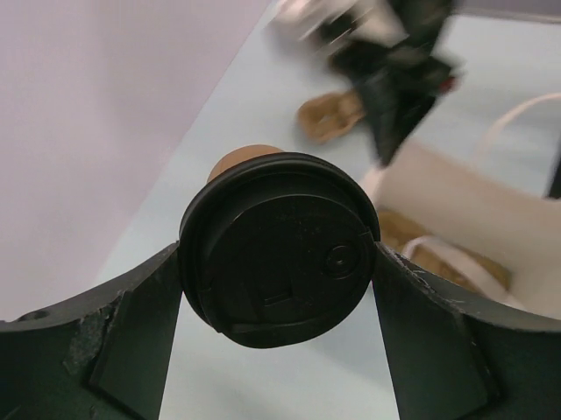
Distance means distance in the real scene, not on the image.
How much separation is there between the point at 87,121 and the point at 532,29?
0.837 m

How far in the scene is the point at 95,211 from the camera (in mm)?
642

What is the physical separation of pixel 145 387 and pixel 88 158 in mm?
585

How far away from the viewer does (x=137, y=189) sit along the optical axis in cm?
71.0

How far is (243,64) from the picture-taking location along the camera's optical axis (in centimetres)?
81.8

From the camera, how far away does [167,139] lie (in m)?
0.733

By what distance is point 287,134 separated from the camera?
0.708m

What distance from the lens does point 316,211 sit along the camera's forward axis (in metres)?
0.122

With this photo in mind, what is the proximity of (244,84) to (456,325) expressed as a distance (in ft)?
2.588

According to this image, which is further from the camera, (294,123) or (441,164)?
(294,123)

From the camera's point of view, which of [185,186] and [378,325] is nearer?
[378,325]

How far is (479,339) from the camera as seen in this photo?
69 millimetres

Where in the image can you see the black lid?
(279,262)

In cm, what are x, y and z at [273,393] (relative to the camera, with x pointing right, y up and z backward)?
(-1.5, -29.0, -52.5)

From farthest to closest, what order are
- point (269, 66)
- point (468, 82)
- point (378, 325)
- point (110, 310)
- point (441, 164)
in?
1. point (269, 66)
2. point (468, 82)
3. point (378, 325)
4. point (441, 164)
5. point (110, 310)

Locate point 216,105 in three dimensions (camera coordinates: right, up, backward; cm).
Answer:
(-15.3, 23.2, -78.9)

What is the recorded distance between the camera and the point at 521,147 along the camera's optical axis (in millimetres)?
578

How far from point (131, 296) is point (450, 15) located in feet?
0.917
